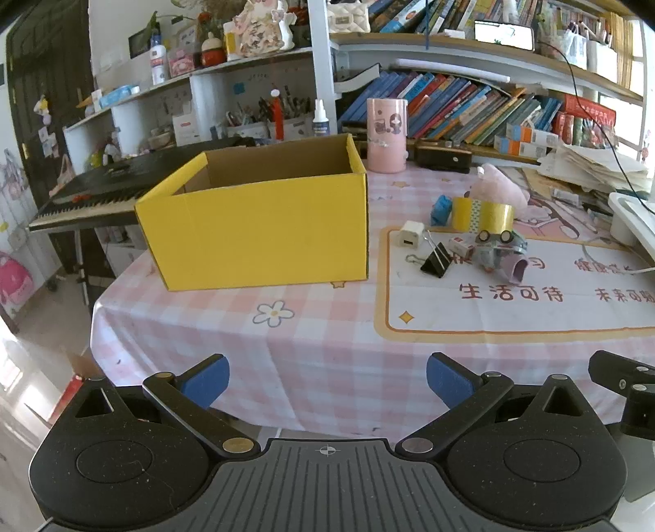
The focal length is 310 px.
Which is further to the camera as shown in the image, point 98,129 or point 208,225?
point 98,129

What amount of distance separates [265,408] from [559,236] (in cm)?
50.2

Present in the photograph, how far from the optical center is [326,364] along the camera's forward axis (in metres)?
0.268

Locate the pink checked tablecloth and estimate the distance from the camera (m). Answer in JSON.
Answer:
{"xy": [311, 347], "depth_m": 0.263}

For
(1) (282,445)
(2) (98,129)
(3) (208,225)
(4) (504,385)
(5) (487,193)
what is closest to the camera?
(1) (282,445)

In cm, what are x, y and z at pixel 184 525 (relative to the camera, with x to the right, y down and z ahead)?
(-2.4, 4.1, 3.4)

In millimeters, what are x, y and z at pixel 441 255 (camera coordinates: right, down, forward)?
(126, -30, 328)

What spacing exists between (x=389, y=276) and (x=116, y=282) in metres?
0.369

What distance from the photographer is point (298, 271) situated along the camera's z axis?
315 mm

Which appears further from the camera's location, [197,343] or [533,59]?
[533,59]

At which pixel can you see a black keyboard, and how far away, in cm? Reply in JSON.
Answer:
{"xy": [82, 197], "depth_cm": 73.8}

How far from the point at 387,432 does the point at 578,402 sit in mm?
302

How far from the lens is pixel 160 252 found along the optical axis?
0.976 feet

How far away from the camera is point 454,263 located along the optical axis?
340mm

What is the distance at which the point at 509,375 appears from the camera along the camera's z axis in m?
0.233

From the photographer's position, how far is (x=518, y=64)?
553 mm

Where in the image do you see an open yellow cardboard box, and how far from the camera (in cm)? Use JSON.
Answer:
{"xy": [258, 235], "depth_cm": 28.8}

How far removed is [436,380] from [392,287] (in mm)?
191

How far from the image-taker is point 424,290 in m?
0.305

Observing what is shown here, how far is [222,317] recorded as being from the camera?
11.53 inches
